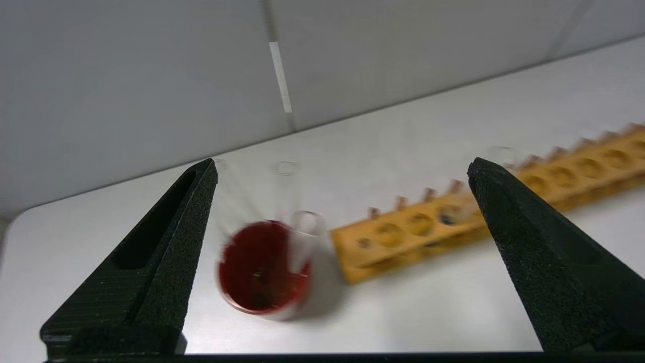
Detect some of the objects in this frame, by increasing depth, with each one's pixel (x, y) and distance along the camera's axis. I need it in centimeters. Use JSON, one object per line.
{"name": "wooden test tube rack", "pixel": [378, 245], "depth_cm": 28.5}
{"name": "red cup", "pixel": [254, 278], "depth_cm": 34.1}
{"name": "clear glass test tube", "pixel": [286, 173], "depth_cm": 42.9}

